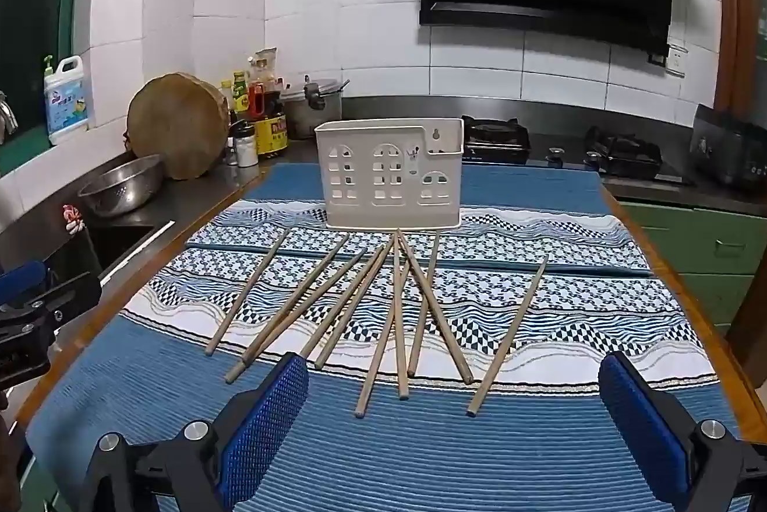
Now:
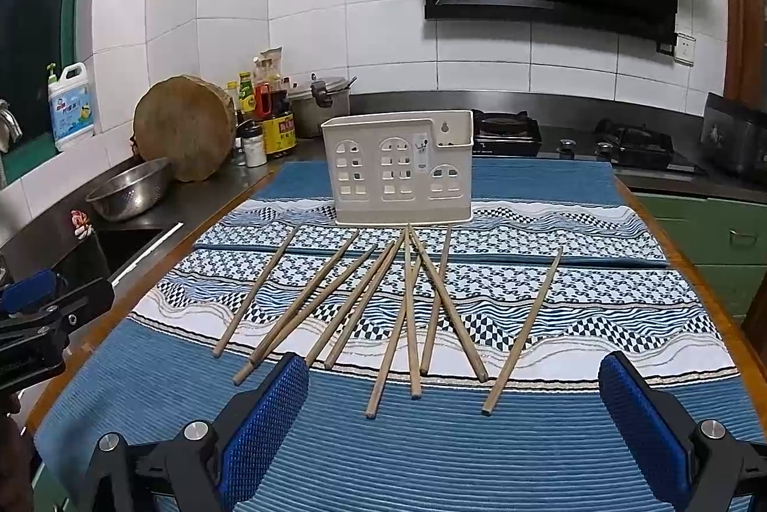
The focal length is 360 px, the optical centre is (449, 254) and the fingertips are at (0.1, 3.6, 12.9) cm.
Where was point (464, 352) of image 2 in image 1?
[450, 355]
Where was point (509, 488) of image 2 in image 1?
[494, 487]
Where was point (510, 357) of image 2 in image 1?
[495, 360]
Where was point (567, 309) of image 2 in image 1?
[551, 315]
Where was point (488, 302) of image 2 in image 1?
[475, 307]
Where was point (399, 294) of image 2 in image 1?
[387, 297]
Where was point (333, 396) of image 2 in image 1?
[323, 396]
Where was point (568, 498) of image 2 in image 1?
[552, 496]
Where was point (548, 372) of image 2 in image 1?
[531, 375]
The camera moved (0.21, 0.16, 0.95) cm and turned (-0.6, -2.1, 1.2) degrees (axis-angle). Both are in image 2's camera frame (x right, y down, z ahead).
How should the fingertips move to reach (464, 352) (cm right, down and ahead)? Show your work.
Same point in image 1: (450, 355)
Lens distortion: small
Without the rotation = (450, 355) rotated by (0.6, 2.1, -1.2) degrees = (465, 351)
Shift in x = 465 − 464 = 1 px, too small to triangulate
Depth ≈ 29.2 cm
Right of the camera ≈ 1.2 cm
Down from the camera ≈ 8.2 cm
Offset = (right, down, depth) − fingertips = (1.2, 8.2, 29.2) − (0.1, 3.6, 12.9) = (1.1, 4.6, 16.3) cm
Would closing now pinch that exact spot? no
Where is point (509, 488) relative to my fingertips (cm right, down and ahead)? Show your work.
Same point in image 1: (494, 487)
Lens distortion: too large to triangulate
Depth ≈ 18.8 cm
Right of the camera ≈ 3.7 cm
Down from the camera ≈ 14.6 cm
Offset = (right, down, depth) − fingertips = (3.7, 14.6, 18.8) − (0.1, 3.6, 12.9) = (3.6, 11.0, 5.9) cm
Would closing now pinch that exact spot? no
